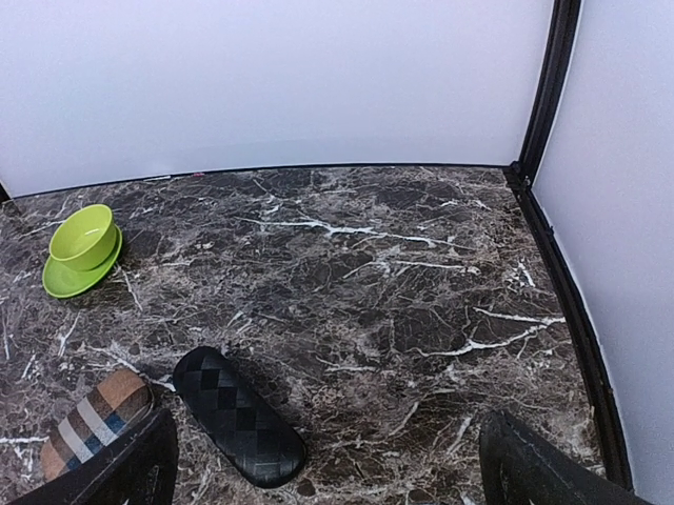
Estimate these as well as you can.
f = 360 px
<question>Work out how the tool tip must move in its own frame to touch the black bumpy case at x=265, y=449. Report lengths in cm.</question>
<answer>5.1 to the left; 17.0 down; 10.5 forward</answer>
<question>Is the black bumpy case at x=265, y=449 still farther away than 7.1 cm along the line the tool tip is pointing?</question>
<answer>yes</answer>
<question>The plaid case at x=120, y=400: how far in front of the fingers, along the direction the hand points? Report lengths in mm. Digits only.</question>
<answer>139</answer>
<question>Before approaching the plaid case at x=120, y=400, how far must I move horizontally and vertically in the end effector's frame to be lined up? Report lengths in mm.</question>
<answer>202 to the left; 168 down</answer>
